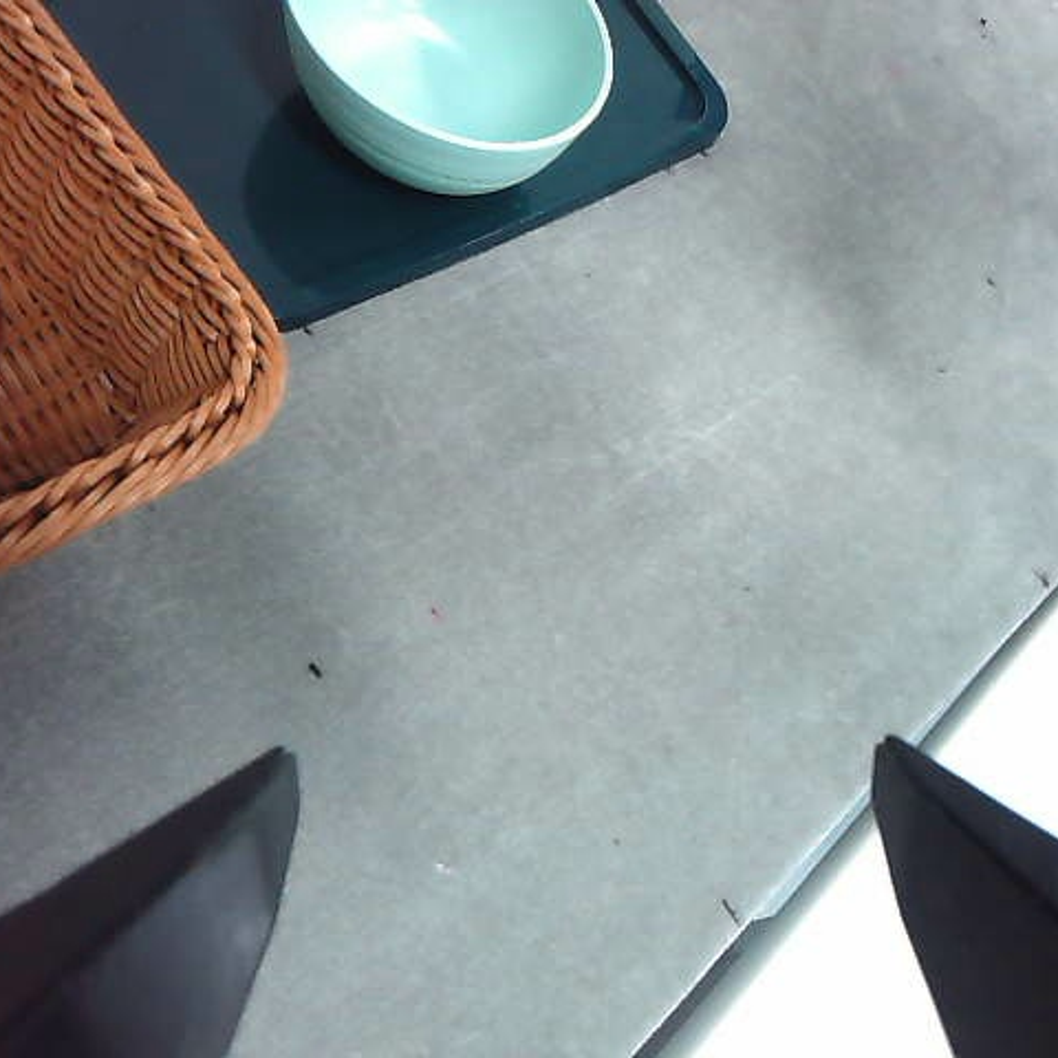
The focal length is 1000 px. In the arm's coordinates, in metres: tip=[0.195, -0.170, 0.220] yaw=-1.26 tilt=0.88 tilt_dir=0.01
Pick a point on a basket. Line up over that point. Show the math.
Basket: at (139, 373)
Going straight down, the gripper lands at: (365, 929)
Offset right in the picture: about -0.086 m
Offset up in the picture: about 0.151 m
Picture right, in the arm's axes = (cos(yaw), sin(yaw)) = (cos(-1.26), sin(-1.26)) = (0.306, -0.952)
Picture up, in the arm's axes = (-sin(yaw), cos(yaw)) = (0.952, 0.306)
Move = offset right * picture right + offset up * picture up = -0.086 * (0.306, -0.952) + 0.151 * (0.952, 0.306) = (0.117, 0.128) m
Goal = tip + move = (0.195, -0.170) + (0.117, 0.128) = (0.312, -0.042) m
Distance to move = sqrt(0.117^2 + 0.128^2) = 0.173 m
Lined up to begin with (within 0.02 m)? 0.173 >= 0.02, so no
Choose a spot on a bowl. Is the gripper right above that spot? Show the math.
Bowl: at (457, 98)
Going straight down, the gripper lands at: (365, 929)
Offset right in the picture: about 0.005 m
Offset up in the picture: about 0.319 m
Picture right, in the arm's axes = (cos(yaw), sin(yaw)) = (cos(-1.26), sin(-1.26)) = (0.306, -0.952)
Picture up, in the arm's axes = (-sin(yaw), cos(yaw)) = (0.952, 0.306)
Move = offset right * picture right + offset up * picture up = 0.005 * (0.306, -0.952) + 0.319 * (0.952, 0.306) = (0.305, 0.093) m
Goal = tip + move = (0.195, -0.170) + (0.305, 0.093) = (0.500, -0.077) m
Distance to move = sqrt(0.305^2 + 0.093^2) = 0.319 m
Lined up (within 0.02 m)? 0.319 >= 0.02, so no
